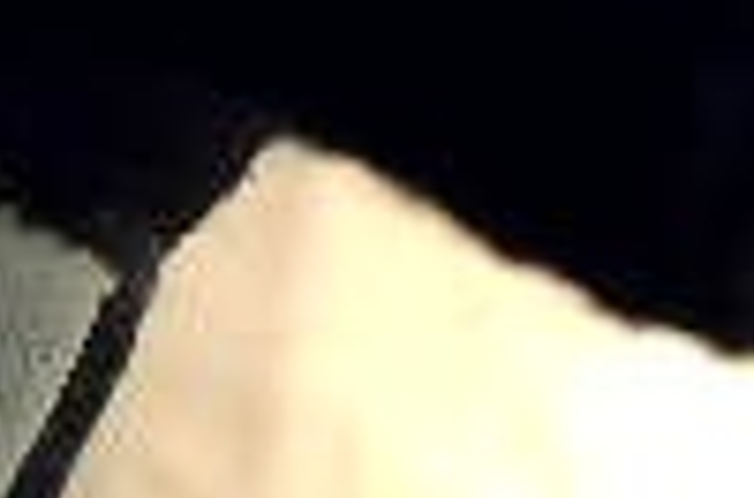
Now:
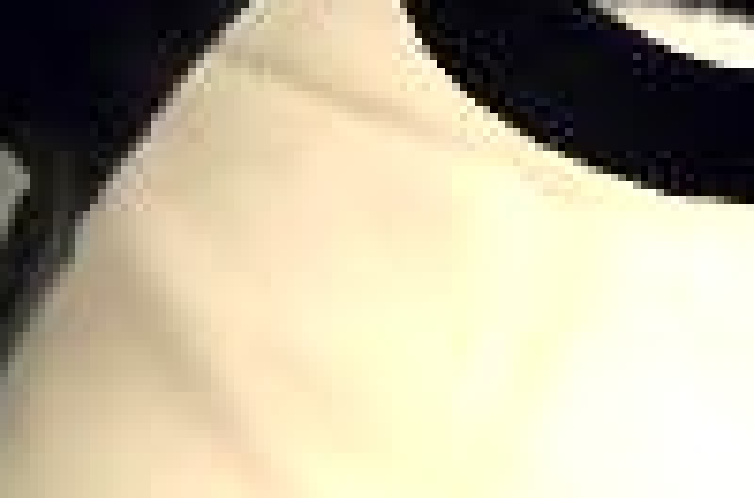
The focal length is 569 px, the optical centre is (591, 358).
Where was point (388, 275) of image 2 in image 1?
out of view
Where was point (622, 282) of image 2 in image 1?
out of view
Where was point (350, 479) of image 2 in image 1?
out of view
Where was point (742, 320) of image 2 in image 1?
out of view
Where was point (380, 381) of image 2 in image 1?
out of view
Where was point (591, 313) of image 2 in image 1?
out of view
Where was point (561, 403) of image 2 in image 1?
out of view
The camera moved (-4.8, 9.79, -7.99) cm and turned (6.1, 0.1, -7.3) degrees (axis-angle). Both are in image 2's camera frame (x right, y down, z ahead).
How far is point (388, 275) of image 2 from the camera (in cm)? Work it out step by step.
In image 1: out of view, so can't triangulate
Estimated depth ≈ 17.8 cm
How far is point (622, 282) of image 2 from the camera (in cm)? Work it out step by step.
In image 1: out of view, so can't triangulate
Estimated depth ≈ 20.4 cm
